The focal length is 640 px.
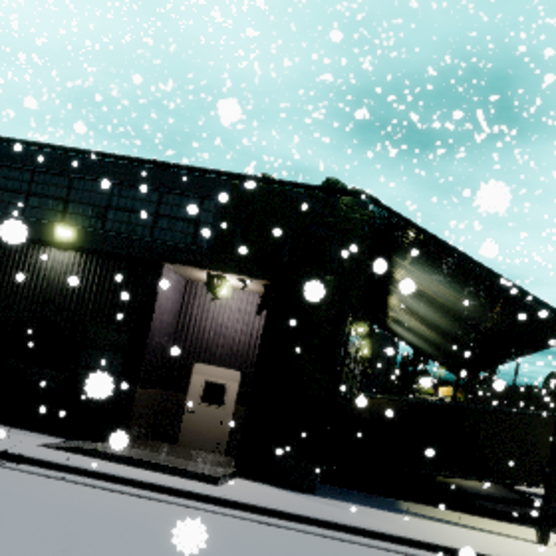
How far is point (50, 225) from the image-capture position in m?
18.3

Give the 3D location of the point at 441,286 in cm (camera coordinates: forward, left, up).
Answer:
(2010, -526, -40)

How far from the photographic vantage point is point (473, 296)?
1874 centimetres

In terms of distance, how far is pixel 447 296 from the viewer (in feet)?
68.3

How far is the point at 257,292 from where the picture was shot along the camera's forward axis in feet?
62.4

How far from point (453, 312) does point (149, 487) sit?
1336cm

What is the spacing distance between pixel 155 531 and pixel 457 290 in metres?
12.3

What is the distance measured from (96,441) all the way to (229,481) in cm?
438

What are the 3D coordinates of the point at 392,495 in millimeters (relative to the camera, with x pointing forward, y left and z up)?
(22971, -4321, -8249)

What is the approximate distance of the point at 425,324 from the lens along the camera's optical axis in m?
28.3

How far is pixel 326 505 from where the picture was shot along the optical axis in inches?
566

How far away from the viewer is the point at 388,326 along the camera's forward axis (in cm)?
3705

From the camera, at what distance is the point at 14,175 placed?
18954mm

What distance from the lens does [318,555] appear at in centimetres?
1069

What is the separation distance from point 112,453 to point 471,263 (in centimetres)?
999

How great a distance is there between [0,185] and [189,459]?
9.68 m

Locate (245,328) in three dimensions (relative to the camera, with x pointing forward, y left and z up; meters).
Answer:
(18.87, 0.93, -1.62)

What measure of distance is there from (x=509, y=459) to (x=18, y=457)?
56.0 feet
